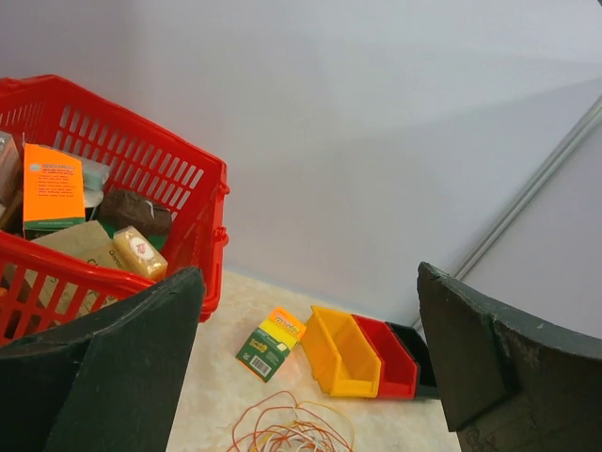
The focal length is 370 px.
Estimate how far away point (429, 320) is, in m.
0.13
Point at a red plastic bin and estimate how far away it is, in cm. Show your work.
Position in the image: (398, 366)
Opposite edges: (378, 320), (402, 398)
Apparent size = √((402 - 378)² + (398 - 320)²) = 82 px
Real size ≈ 18.3 cm
Distance = focal length · real size / apparent size = 370 · 18.3 / 82 = 82.6 cm
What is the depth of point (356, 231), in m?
0.94
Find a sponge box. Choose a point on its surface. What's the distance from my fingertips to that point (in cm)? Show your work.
Where the fingertips would meet: pixel (308, 274), depth ≈ 14.9 cm
Sponge box: pixel (268, 346), depth ≈ 61.4 cm
Ahead = object depth - fingertip depth = 61.4 - 14.9 = 46.5 cm
Right of the fingertips ≈ -6.3 cm
Down from the fingertips ≈ 18.1 cm
Total distance = √(ahead² + right² + down²) = √(46.5² + (-6.3)² + 18.1²) = 50.3 cm
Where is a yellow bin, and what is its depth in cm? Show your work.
Position in the image: (345, 344)
Opposite edges: (304, 350), (374, 352)
Apparent size = √((374 - 304)² + (352 - 350)²) = 70 px
Real size ≈ 14.4 cm
Distance = focal length · real size / apparent size = 370 · 14.4 / 70 = 76.1 cm
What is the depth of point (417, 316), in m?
1.18
